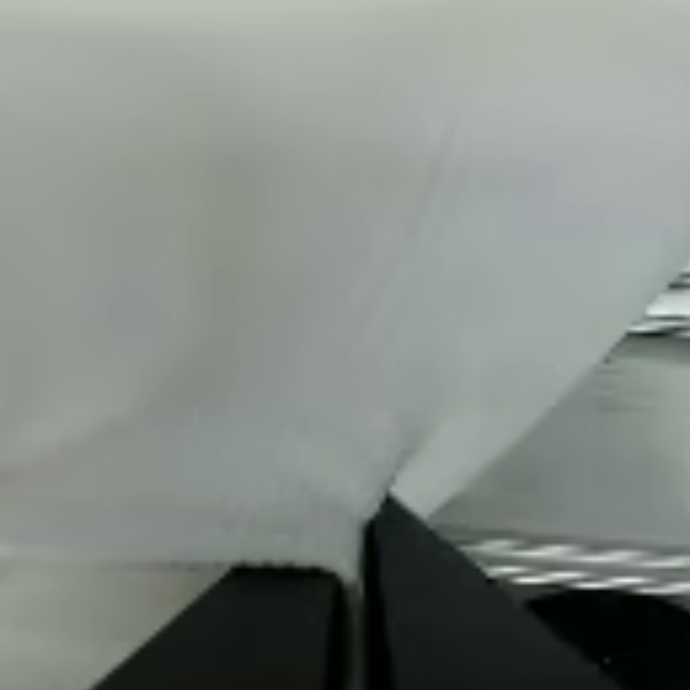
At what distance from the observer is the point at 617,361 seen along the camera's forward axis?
1.322 feet

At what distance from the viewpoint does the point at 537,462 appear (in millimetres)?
424

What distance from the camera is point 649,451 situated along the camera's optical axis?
16.49 inches

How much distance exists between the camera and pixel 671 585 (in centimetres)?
43.8

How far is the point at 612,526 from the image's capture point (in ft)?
1.422

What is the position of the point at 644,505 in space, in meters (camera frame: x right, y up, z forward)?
(0.106, -0.057, 0.429)

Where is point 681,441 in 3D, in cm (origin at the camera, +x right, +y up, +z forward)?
(11.5, -3.3, 41.6)

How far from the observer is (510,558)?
441mm

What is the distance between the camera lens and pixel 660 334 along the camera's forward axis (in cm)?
39.7

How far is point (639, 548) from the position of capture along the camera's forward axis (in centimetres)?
43.6

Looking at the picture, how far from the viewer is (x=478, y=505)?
1.423 ft
